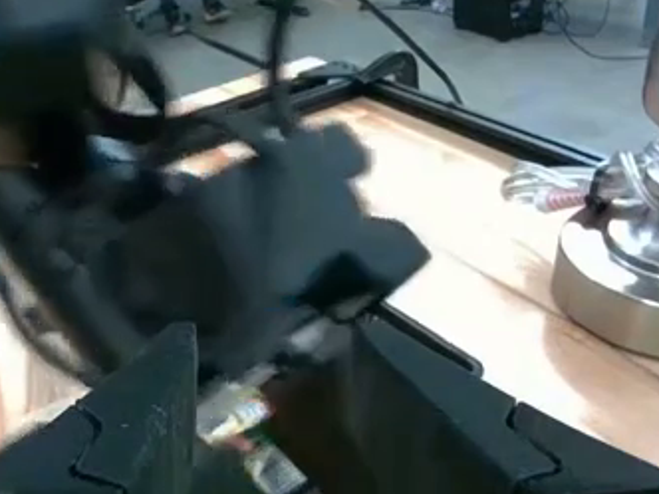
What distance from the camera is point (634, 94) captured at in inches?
104.82

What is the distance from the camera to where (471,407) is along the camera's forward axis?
7.6 centimetres

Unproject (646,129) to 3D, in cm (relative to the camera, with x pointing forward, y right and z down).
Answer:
(240.1, 106.0, -40.0)

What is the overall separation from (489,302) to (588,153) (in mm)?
180

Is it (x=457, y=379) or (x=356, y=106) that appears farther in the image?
(x=356, y=106)

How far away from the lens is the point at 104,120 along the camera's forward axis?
0.174 metres

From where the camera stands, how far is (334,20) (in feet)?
12.428

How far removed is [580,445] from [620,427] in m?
0.298

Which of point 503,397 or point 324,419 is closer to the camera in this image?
point 503,397

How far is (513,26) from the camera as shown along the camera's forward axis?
3355 mm

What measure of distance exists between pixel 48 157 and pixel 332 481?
0.137 m

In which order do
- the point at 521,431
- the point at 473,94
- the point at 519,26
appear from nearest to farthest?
1. the point at 521,431
2. the point at 473,94
3. the point at 519,26

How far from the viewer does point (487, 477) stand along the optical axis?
6.5cm

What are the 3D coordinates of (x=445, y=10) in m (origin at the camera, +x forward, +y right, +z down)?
(3.941, 0.658, -1.382)

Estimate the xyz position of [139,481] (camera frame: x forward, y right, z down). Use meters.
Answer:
(0.064, -0.019, 0.024)

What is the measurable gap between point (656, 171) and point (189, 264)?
29.7 centimetres

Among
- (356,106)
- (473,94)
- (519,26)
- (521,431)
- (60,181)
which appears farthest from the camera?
(519,26)

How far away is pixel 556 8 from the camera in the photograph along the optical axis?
3.504m

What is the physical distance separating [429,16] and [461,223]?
3.662 meters

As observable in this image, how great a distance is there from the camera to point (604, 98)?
265.7cm

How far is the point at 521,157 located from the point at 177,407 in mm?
534

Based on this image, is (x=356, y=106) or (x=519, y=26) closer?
(x=356, y=106)

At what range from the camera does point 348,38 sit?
3.498 m
